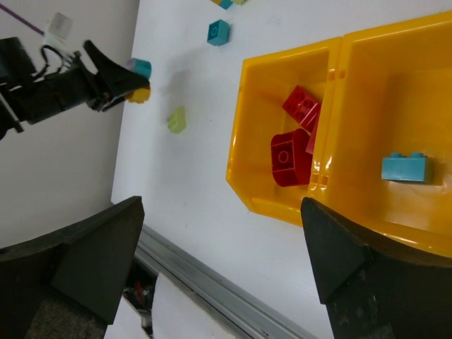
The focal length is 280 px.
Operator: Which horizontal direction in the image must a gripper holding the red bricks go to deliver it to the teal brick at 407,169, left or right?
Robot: right
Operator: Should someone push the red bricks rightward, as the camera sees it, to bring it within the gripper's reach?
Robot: no
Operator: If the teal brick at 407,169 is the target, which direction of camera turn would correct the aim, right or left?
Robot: right
